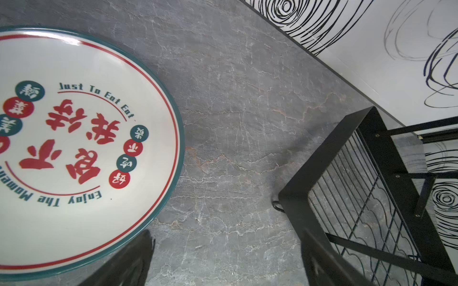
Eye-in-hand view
Is the red-character plate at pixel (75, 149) less than 12 inches away from the gripper tips or not?
Options: Yes | No
Yes
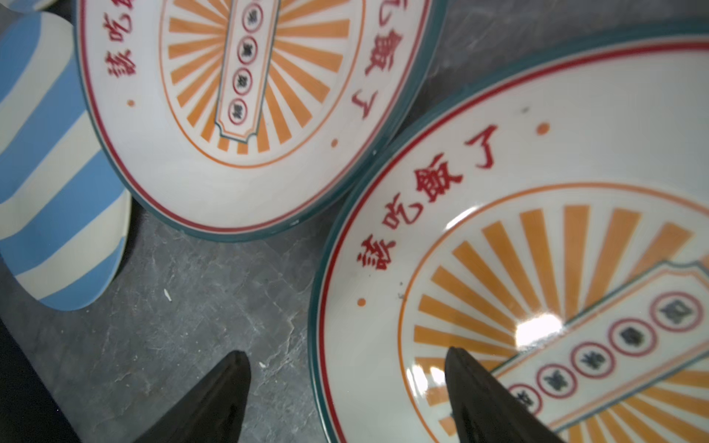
Is the sunburst plate at pixel (555, 127) less than 5.6 inches away from the gripper tips or not?
Options: No | Yes
Yes
